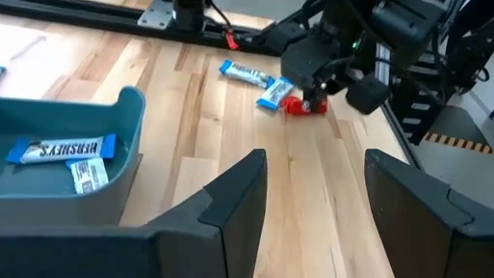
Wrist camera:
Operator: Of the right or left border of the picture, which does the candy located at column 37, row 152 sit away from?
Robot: right
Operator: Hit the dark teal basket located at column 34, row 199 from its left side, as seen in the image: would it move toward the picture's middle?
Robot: yes
